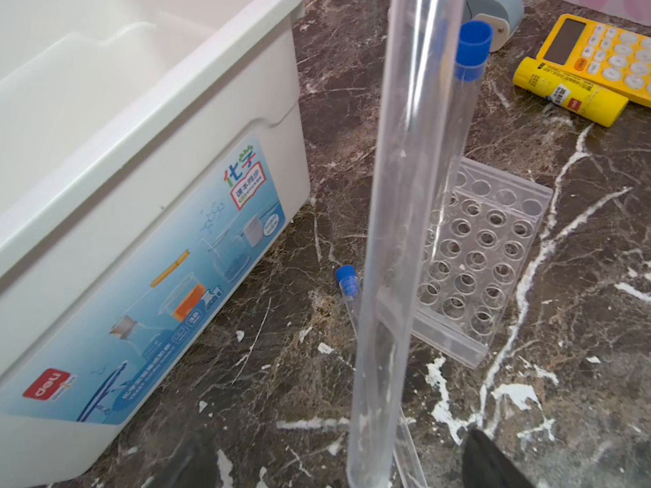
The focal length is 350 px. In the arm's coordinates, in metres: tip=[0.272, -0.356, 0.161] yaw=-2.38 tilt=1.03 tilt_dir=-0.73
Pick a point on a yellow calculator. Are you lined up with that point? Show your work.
Yellow calculator: pixel (629, 62)
Where the gripper would land, going straight down: (363, 470)
Error right in the image ≈ 0.275 m
Error up in the image ≈ 0.314 m
Image right, in the arm's axes = (cos(yaw), sin(yaw)) = (cos(-2.38), sin(-2.38)) = (-0.724, -0.690)
Image up, in the arm's axes = (-sin(yaw), cos(yaw)) = (0.690, -0.724)
Move = error right · image right + error up · image up = 0.275 · (-0.724, -0.690) + 0.314 · (0.690, -0.724) = (0.018, -0.417) m
Goal = tip + move = (0.272, -0.356) + (0.018, -0.417) = (0.290, -0.773) m
Length of the move = √(0.018² + (-0.417)²) = 0.417 m
Lined up (within 0.02 m)? 0.417 ≥ 0.02, so no
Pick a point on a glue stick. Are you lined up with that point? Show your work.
Glue stick: pixel (569, 92)
Where the gripper would land, going straight down: (363, 470)
Error right in the image ≈ 0.206 m
Error up in the image ≈ 0.277 m
Image right, in the arm's axes = (cos(yaw), sin(yaw)) = (cos(-2.38), sin(-2.38)) = (-0.724, -0.690)
Image up, in the arm's axes = (-sin(yaw), cos(yaw)) = (0.690, -0.724)
Move = error right · image right + error up · image up = 0.206 · (-0.724, -0.690) + 0.277 · (0.690, -0.724) = (0.042, -0.343) m
Goal = tip + move = (0.272, -0.356) + (0.042, -0.343) = (0.314, -0.699) m
Length of the move = √(0.042² + (-0.343)²) = 0.346 m
Lined up (within 0.02 m)? 0.346 ≥ 0.02, so no
